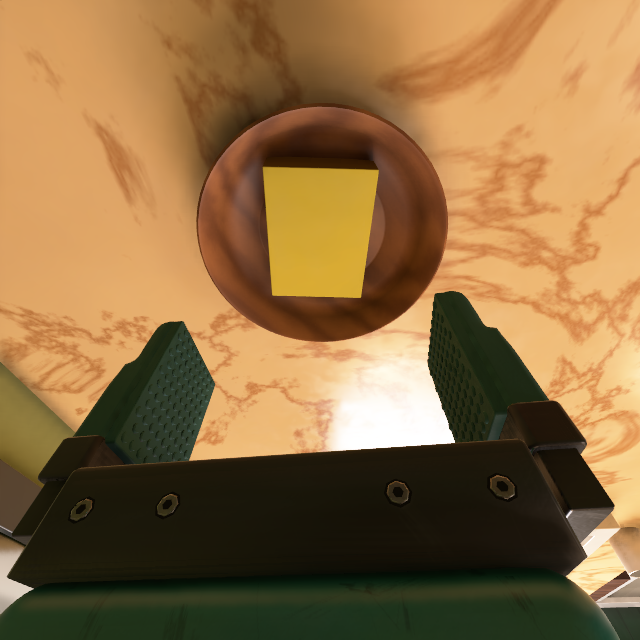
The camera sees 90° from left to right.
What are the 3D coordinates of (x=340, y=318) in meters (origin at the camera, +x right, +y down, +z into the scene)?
(0.020, -0.001, 0.310)

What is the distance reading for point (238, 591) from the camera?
0.161 feet

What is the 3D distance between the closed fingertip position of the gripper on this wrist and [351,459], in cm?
7.1

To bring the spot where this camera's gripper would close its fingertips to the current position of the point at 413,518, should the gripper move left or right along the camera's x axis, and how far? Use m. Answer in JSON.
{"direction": "right", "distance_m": 0.019}

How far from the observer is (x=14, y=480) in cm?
36.6

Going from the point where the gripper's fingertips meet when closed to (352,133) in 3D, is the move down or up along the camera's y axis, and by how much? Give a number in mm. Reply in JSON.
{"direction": "up", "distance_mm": 138}

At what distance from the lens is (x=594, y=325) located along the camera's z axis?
13.69 inches

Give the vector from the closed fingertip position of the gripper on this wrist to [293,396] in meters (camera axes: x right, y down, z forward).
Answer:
(-0.032, 0.093, 0.295)

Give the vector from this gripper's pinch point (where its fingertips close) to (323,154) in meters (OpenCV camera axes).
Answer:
(0.006, -0.133, 0.106)

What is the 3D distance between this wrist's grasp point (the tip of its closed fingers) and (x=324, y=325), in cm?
17.8

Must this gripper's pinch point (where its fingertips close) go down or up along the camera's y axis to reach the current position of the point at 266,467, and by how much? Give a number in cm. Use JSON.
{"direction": "down", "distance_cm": 2.0}

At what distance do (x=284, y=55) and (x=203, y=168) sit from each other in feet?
0.321

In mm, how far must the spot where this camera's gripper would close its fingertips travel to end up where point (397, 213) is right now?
177

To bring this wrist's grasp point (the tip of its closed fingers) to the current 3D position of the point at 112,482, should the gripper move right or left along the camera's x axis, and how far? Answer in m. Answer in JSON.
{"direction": "left", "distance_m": 0.040}

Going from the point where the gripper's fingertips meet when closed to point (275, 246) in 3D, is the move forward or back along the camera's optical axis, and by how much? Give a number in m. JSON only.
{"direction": "forward", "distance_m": 0.123}

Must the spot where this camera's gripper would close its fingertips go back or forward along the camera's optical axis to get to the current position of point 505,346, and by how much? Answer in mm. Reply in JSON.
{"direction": "back", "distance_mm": 42}

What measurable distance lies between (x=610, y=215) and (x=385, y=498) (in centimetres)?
34.5

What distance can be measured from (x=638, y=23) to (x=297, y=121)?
0.729 feet

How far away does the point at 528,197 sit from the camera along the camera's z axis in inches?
10.43

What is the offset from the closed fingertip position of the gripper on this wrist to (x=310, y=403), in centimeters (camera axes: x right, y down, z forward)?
(-1.0, 10.4, 30.4)
